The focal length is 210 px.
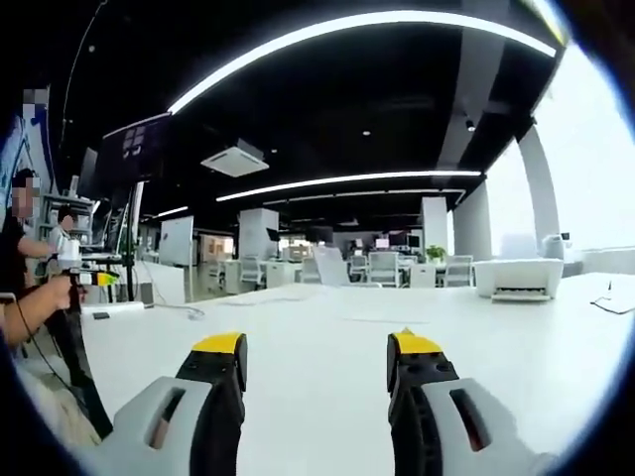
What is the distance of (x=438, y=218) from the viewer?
5.027 metres

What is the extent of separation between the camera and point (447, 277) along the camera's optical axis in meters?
2.641

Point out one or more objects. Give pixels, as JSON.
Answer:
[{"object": "white printer", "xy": [521, 278]}, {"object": "person", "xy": [30, 297]}]

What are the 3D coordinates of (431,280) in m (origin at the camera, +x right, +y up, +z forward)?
(1.726, -0.586, 2.783)

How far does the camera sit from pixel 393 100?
6.672 feet

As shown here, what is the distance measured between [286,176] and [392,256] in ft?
9.342

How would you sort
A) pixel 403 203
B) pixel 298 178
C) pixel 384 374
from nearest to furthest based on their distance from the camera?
pixel 384 374 < pixel 298 178 < pixel 403 203

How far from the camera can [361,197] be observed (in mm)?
5391

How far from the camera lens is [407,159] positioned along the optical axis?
349.9cm

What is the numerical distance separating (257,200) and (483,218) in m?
5.576

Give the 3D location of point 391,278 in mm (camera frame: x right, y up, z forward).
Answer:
(1127, -557, 2984)

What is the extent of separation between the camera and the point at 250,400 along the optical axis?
18.9 centimetres

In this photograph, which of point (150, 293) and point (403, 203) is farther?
point (403, 203)

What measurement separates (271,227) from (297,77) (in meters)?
3.975

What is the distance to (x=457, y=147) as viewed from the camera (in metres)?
2.780

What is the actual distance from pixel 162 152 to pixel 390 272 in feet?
10.057

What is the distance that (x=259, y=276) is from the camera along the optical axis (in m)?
3.938

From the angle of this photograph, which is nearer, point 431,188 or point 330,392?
point 330,392
